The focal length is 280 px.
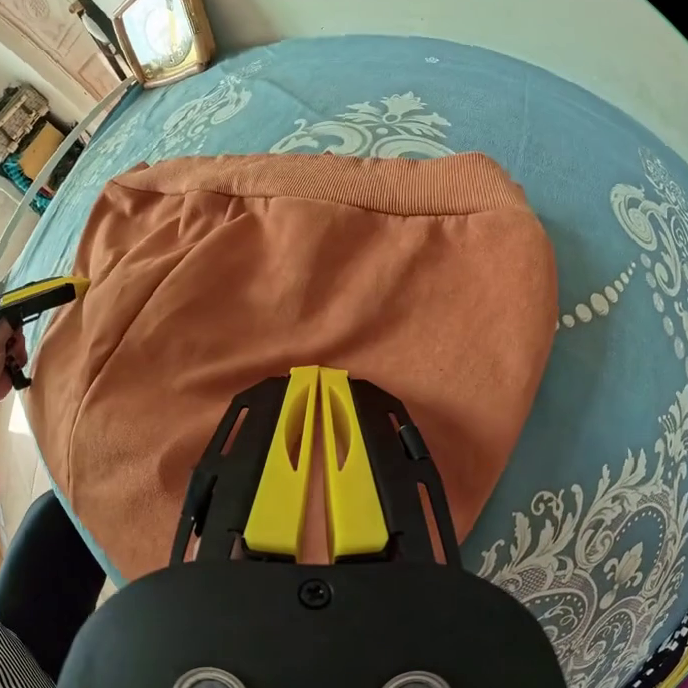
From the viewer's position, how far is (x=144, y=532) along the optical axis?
0.16 m

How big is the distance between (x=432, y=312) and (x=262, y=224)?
0.18 metres

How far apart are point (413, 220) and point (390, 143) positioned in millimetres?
167

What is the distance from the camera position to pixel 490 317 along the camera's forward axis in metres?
0.18

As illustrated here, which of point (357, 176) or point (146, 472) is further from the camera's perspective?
point (357, 176)

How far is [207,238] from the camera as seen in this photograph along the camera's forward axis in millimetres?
256

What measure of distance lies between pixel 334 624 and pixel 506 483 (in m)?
0.21

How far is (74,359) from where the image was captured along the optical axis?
0.23 meters

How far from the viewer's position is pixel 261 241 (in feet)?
0.85

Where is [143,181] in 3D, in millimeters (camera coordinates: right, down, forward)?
(-297, -262, 325)

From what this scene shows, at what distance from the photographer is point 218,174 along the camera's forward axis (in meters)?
0.28

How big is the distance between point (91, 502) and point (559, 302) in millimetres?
475

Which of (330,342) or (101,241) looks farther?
(101,241)

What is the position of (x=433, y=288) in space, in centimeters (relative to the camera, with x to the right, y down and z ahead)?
(6.9, -4.3, 21.0)

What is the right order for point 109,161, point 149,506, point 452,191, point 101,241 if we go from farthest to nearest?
point 109,161 > point 101,241 > point 452,191 > point 149,506

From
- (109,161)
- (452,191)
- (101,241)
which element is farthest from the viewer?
(109,161)

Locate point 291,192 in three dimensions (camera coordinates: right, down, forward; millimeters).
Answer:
(-49, -153, 258)

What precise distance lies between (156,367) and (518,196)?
352 millimetres

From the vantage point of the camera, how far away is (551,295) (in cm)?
16.9

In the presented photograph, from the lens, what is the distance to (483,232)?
20.0 cm

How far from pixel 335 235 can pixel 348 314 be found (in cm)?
7.7

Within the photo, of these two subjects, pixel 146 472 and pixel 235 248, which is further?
pixel 235 248

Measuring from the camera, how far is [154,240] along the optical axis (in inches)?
11.48
